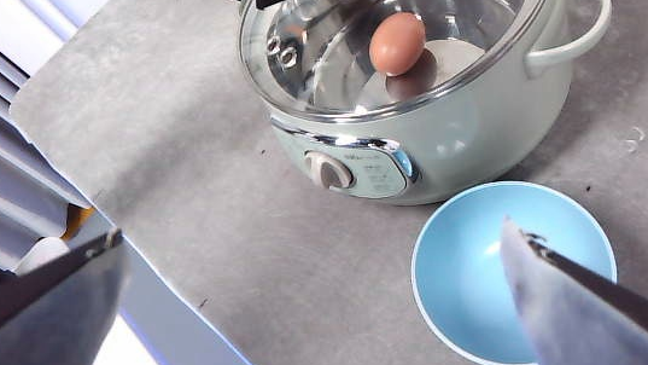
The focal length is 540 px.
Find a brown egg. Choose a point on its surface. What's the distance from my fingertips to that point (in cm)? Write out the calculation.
Where the fingertips would meet: pixel (319, 243), depth ≈ 13.4 cm
Brown egg: pixel (397, 44), depth ≈ 43.8 cm
Forward = object depth − fingertip depth = 43.8 − 13.4 = 30.4 cm
Right of the fingertips ≈ 6.3 cm
Down from the fingertips ≈ -10.2 cm
Straight-line distance = √(forward² + right² + down²) = √(30.4² + 6.3² + (-10.2)²) = 32.7 cm
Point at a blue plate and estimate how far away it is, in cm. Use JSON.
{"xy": [463, 300], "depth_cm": 37.4}
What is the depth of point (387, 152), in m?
0.353
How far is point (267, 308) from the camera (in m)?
0.445
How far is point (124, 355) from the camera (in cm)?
48.2
